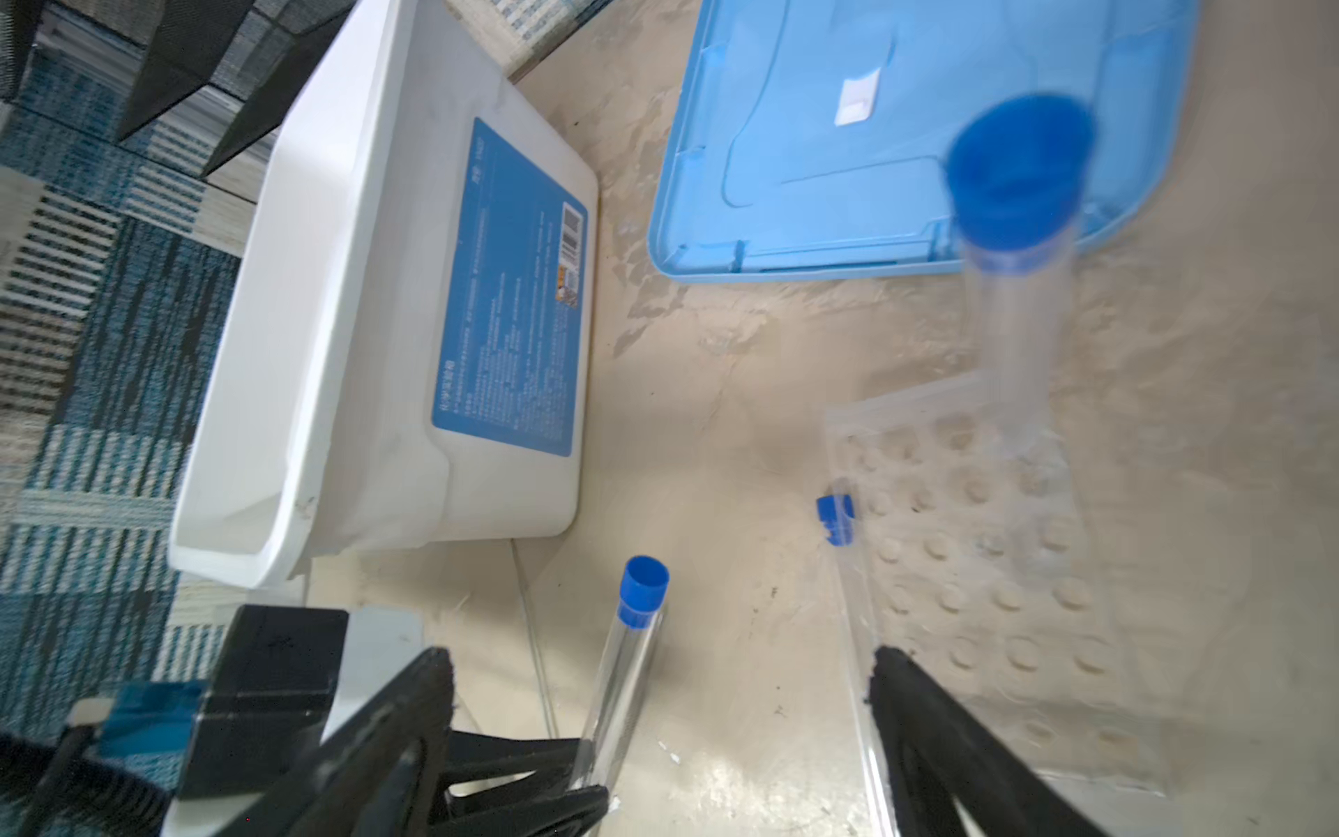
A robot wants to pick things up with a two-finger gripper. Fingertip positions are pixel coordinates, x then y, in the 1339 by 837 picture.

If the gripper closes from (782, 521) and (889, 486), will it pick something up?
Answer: Yes

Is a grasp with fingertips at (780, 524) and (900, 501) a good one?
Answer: Yes

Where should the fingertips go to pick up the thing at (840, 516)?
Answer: [[808, 522], [866, 506]]

